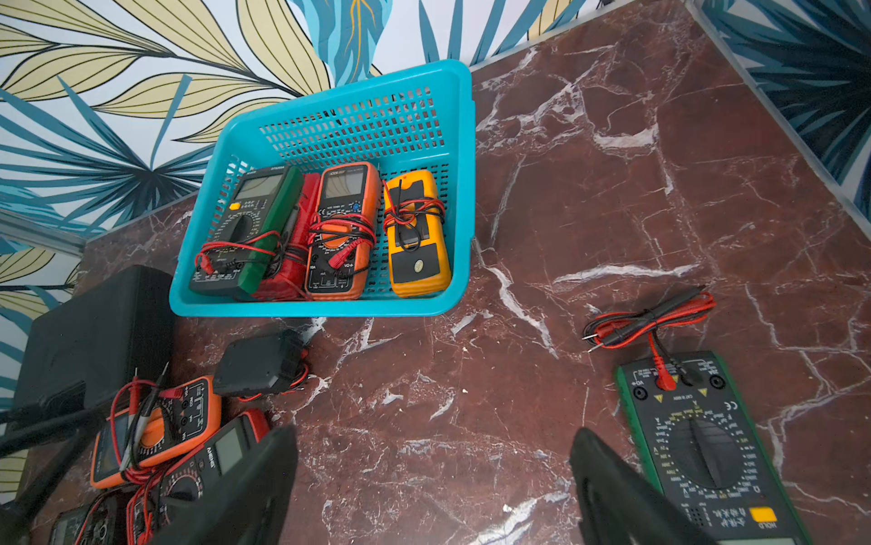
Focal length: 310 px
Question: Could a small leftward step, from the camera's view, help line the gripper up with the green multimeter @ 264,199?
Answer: yes

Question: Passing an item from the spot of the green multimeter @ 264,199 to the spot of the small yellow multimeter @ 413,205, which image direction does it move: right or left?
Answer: right

